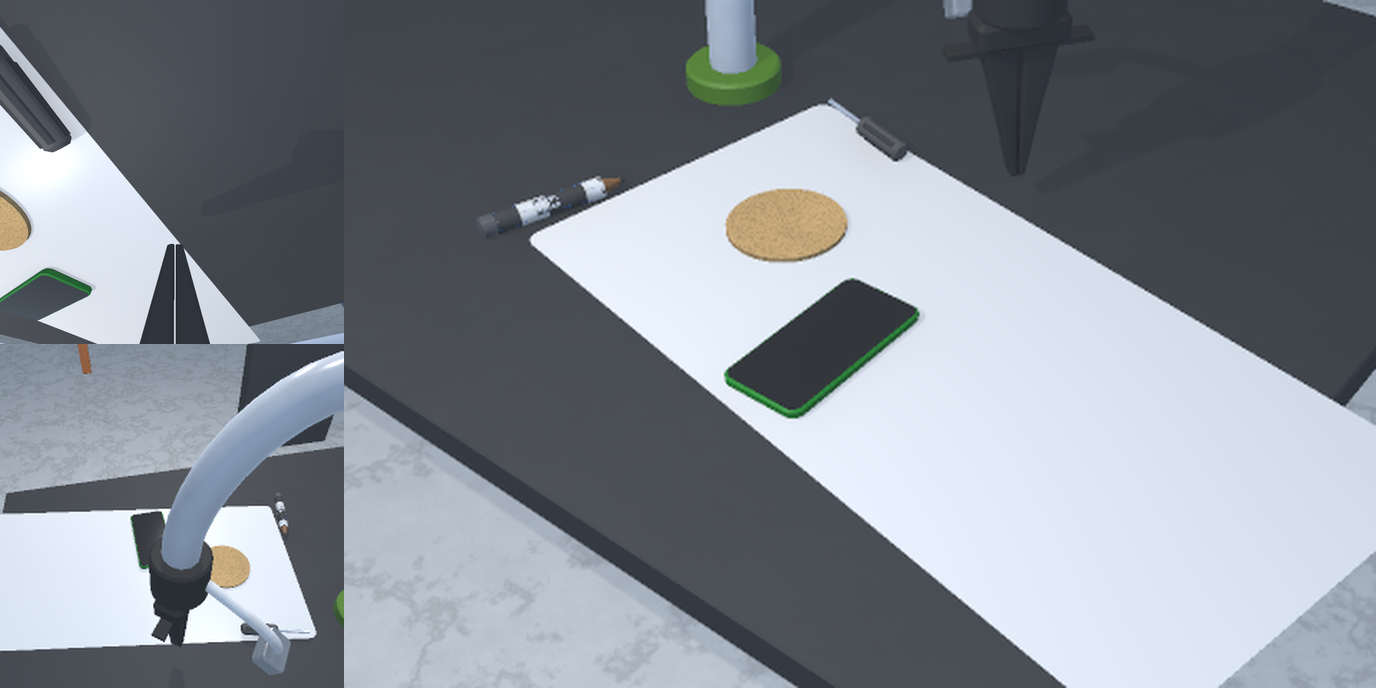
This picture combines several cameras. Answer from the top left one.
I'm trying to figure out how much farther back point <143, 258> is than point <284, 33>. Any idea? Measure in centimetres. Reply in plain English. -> By about 10.1 cm.
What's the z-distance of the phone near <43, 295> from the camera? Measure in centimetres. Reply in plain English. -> Around 21.4 cm.
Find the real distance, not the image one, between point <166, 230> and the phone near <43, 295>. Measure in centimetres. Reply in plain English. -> Estimated: 20.7 cm.
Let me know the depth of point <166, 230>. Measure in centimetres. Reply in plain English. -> Approximately 16.2 cm.
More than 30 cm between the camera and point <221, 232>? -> no
